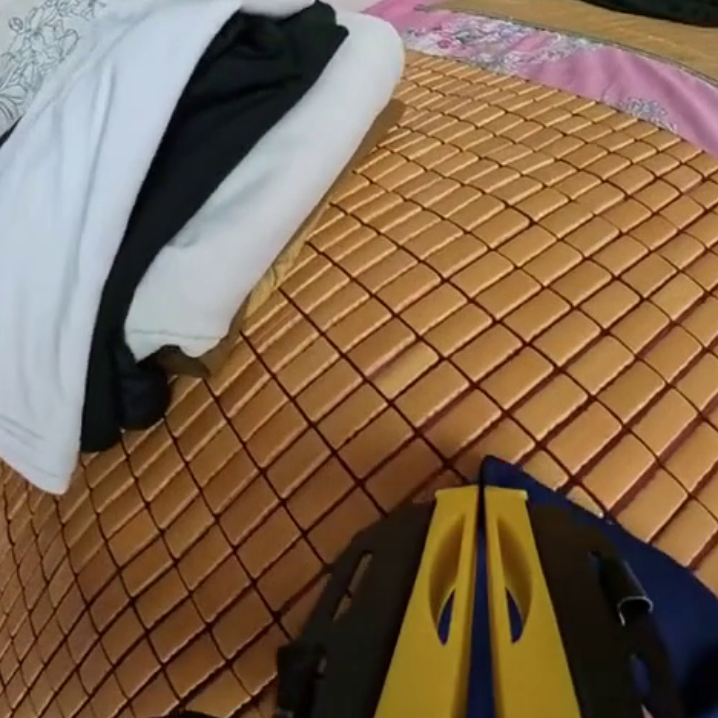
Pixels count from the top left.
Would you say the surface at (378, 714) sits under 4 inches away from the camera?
yes
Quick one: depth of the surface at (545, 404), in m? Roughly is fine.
0.18 metres
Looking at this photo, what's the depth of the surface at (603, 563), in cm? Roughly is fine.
7 centimetres
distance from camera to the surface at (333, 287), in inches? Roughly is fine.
11 inches
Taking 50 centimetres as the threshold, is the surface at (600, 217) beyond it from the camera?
no
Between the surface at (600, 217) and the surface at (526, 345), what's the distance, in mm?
114 millimetres
